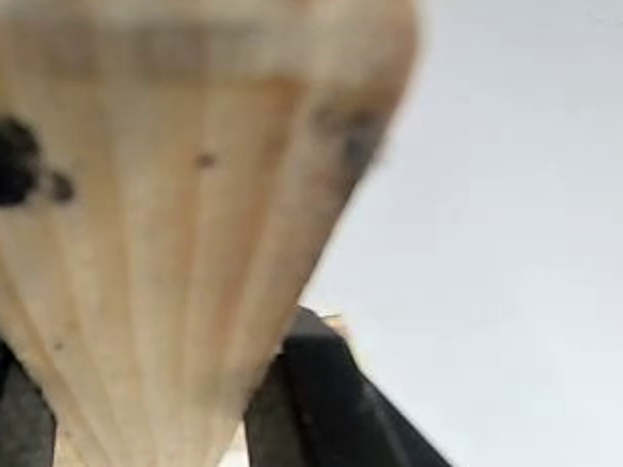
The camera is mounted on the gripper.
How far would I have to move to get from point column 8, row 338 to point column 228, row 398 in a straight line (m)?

0.028 m

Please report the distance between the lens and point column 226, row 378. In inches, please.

2.7 in

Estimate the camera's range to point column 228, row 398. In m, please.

0.074 m

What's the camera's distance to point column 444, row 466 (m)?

0.065 m

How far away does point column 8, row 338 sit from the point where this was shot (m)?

0.057 m

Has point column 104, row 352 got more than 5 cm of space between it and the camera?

Yes

